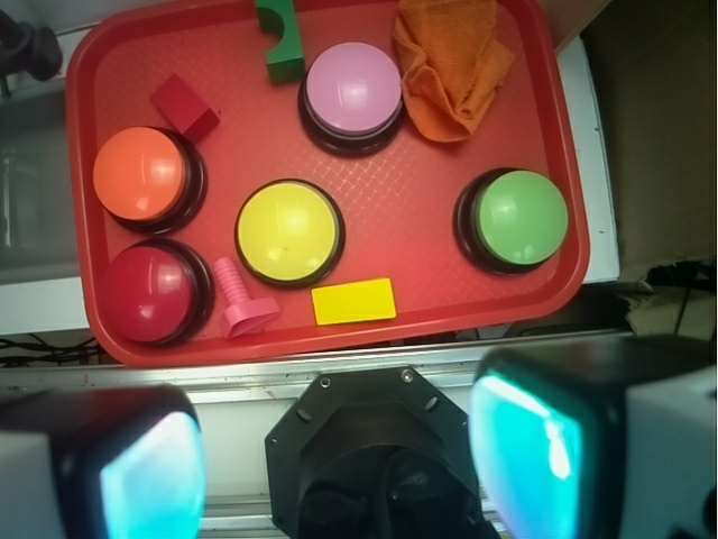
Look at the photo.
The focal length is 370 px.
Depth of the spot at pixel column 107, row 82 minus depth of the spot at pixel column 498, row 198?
0.043 meters.

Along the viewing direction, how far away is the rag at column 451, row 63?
0.294 meters.

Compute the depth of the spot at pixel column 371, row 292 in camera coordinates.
0.299 meters.

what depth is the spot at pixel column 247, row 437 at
0.315 meters.

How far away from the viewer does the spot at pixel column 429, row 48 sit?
0.293 meters.

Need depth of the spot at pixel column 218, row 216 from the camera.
0.316 meters.

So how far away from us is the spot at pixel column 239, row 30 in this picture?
0.324 meters.

